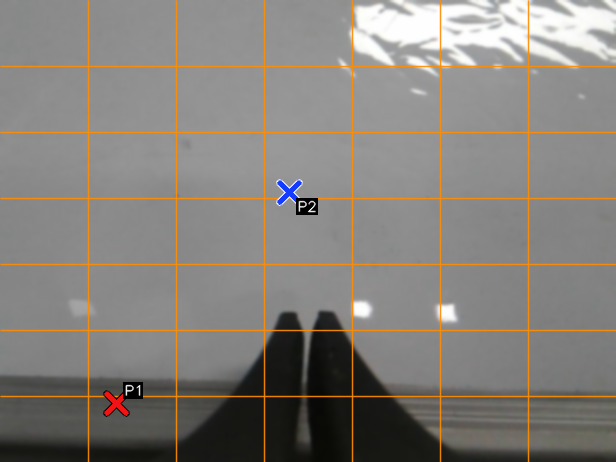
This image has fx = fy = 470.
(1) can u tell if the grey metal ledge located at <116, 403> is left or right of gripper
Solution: left
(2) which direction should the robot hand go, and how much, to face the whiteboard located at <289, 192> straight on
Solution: left by 0.5 cm, up by 2.3 cm
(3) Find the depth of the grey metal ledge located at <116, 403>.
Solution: 14.3 cm
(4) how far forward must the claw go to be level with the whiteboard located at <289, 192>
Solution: 5.2 cm
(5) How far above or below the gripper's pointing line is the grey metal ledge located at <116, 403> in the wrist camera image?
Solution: down by 3.2 cm
